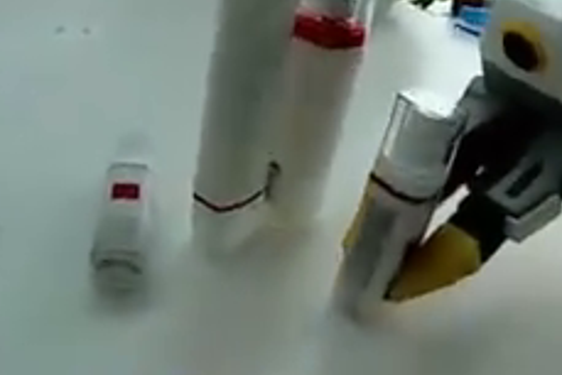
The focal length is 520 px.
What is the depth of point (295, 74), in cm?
27.1
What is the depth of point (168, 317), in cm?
23.4
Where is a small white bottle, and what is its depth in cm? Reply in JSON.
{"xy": [423, 133], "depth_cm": 21.0}
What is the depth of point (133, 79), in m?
0.457
